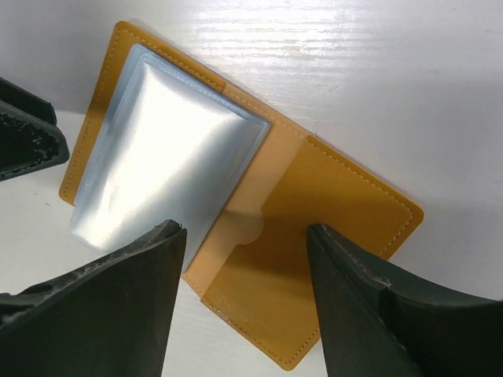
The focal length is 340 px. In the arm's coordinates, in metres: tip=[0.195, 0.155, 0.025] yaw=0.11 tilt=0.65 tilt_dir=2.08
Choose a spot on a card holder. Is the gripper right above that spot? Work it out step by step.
Card holder: pixel (305, 188)
Spot straight below the gripper: (257, 212)
Gap right in the image ≈ 0.023 m
Gap up in the image ≈ 0.016 m
Image right, in the arm's axes = (cos(yaw), sin(yaw)) = (cos(0.11), sin(0.11)) = (0.994, 0.110)
Image up, in the arm's axes = (-sin(yaw), cos(yaw)) = (-0.110, 0.994)
Move = gap right * image right + gap up * image up = 0.023 * (0.994, 0.110) + 0.016 * (-0.110, 0.994) = (0.021, 0.018) m
Goal = tip + move = (0.195, 0.155) + (0.021, 0.018) = (0.216, 0.173) m
Distance to move = sqrt(0.021^2 + 0.018^2) = 0.028 m
Lined up (within 0.02 m)? 0.028 >= 0.02, so no
